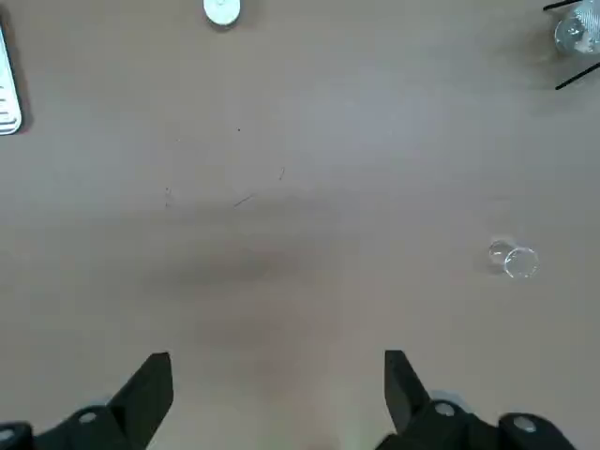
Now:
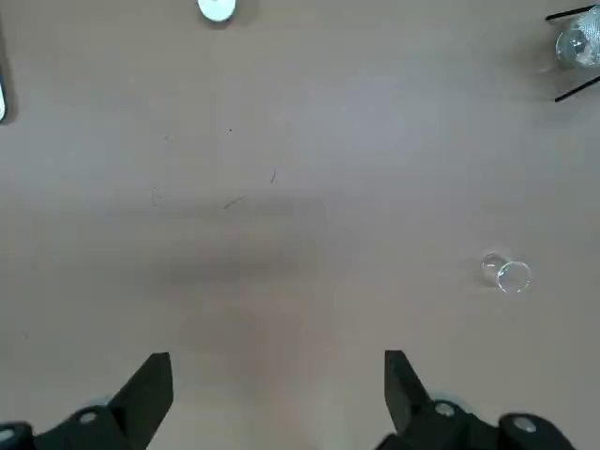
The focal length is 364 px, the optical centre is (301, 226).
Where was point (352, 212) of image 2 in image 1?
[360, 205]
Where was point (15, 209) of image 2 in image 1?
[32, 214]
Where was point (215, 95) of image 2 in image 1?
[222, 96]
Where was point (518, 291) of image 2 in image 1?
[526, 276]
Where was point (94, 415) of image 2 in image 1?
on the gripper
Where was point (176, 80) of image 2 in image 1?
[184, 83]
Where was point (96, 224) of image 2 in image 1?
[110, 226]
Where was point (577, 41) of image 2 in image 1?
[576, 30]
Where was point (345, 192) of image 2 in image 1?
[352, 186]
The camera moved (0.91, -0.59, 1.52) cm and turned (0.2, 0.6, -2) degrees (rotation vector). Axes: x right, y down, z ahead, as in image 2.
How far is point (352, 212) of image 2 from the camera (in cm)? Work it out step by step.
Match in image 1: (360, 205)
Lens distortion: small
With the camera's turn undone = (360, 205) rotated by (-0.2, -0.6, 2) degrees = (357, 208)
Parallax in x = 357 - 352 = 5 px, too small to triangulate
Estimated depth ≈ 58.7 cm
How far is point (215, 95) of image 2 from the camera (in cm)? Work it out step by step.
Match in image 1: (222, 96)
Lens distortion: small
With the camera's turn undone = (222, 96) rotated by (-0.2, -0.6, 2) degrees = (223, 94)
Parallax in x = 223 - 215 = 8 px, too small to triangulate
Estimated depth ≈ 56.0 cm
